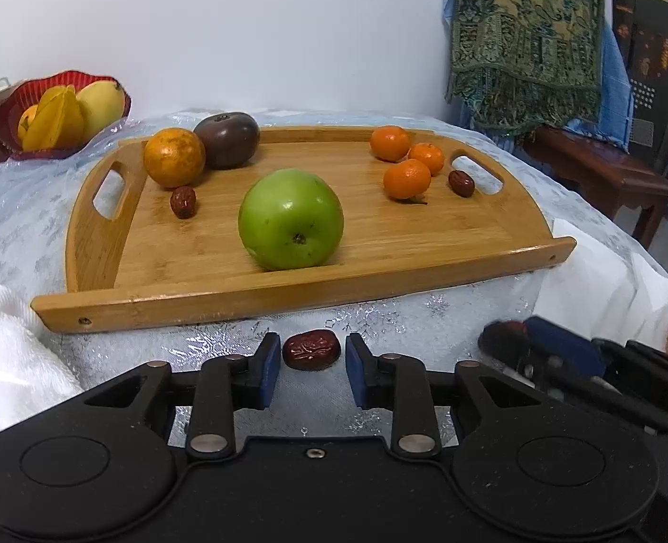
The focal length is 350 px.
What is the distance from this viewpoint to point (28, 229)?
0.228 meters

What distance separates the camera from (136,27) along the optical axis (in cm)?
47.2

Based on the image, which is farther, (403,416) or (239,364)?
(239,364)

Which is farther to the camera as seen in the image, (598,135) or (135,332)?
(598,135)

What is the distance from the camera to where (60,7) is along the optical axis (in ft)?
1.206

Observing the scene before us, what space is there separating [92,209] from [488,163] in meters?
0.353

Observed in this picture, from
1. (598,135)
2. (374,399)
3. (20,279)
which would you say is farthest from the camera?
(598,135)

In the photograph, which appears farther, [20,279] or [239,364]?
[20,279]

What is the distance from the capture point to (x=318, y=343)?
0.537 feet

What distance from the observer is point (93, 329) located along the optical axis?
0.519ft

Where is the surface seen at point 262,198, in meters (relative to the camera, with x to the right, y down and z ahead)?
(-0.036, -0.037, 0.174)

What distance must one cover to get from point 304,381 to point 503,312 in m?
0.140

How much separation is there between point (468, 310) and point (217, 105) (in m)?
0.641

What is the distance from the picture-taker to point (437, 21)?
2.175 ft

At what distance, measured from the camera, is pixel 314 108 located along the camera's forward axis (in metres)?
0.711

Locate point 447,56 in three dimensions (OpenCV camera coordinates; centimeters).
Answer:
(28.9, -52.6, 72.9)

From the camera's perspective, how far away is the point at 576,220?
1.183ft

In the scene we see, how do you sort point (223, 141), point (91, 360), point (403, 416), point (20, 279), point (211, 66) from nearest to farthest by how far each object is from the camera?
1. point (403, 416)
2. point (91, 360)
3. point (20, 279)
4. point (223, 141)
5. point (211, 66)

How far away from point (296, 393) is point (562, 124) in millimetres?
961

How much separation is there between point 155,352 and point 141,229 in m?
0.108

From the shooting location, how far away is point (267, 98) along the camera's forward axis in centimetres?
66.4

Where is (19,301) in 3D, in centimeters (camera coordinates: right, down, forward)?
(-16.0, 1.8, 12.8)

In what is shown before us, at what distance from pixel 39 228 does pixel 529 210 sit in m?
0.432
